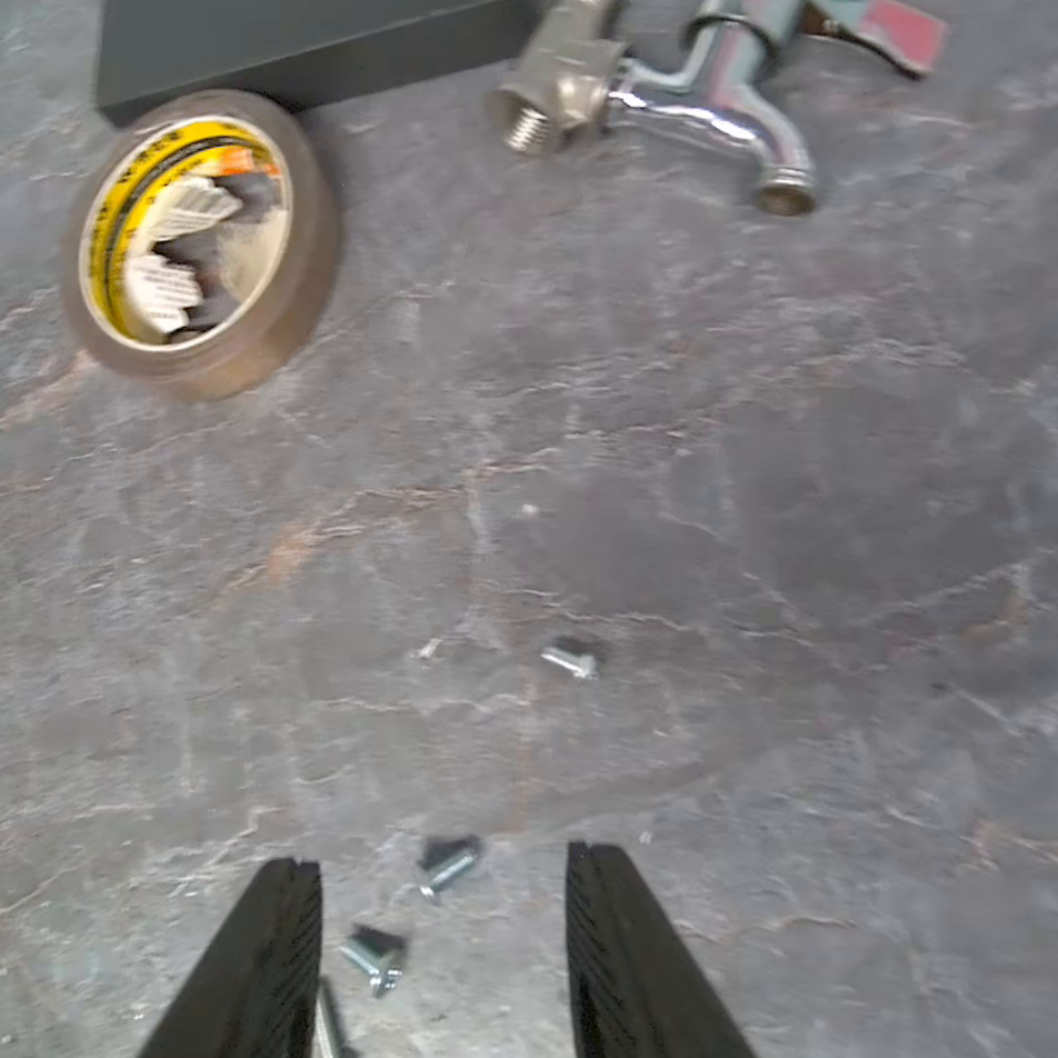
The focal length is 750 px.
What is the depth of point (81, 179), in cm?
30.3
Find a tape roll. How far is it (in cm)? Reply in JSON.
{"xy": [202, 239], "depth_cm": 27.3}
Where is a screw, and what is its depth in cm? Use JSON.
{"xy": [372, 951], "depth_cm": 20.4}
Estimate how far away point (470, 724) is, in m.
0.211
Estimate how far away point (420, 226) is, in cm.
25.3
